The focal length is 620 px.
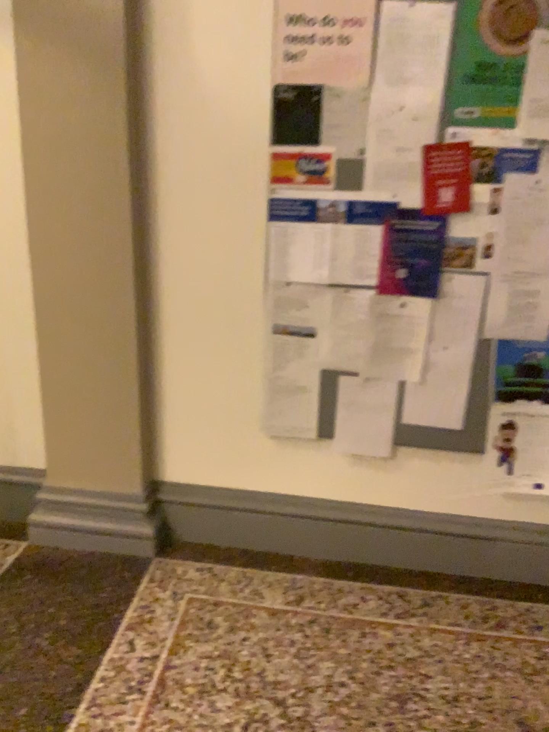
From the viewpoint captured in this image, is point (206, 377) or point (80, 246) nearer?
point (80, 246)

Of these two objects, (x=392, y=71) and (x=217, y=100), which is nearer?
(x=392, y=71)

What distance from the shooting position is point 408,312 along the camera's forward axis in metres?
2.05

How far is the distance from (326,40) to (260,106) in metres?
0.27

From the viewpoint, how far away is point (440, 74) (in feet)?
5.97

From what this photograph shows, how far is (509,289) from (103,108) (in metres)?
1.41

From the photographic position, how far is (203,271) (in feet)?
7.03

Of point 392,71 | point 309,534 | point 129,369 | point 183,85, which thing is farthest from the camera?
point 309,534

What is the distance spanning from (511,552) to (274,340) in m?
1.17

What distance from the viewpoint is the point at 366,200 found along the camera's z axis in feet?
6.45

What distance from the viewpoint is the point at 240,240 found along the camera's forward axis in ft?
6.86

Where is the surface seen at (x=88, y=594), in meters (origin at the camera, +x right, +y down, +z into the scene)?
(-0.64, 0.81, 2.12)

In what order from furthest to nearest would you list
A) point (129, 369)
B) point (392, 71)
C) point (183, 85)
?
1. point (129, 369)
2. point (183, 85)
3. point (392, 71)

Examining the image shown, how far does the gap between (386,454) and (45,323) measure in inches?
52.1

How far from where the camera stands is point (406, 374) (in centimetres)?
211

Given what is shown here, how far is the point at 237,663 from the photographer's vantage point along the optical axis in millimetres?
1853

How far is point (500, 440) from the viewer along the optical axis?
2119 millimetres

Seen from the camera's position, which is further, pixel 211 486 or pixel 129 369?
pixel 211 486

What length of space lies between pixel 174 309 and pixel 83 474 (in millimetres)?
740

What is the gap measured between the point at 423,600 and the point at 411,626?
0.52ft

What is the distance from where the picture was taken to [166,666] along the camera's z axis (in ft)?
6.01

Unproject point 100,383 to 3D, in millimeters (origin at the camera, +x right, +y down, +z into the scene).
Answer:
(-625, 91, 2219)

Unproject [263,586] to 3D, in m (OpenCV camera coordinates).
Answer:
(-0.04, 0.81, 2.19)
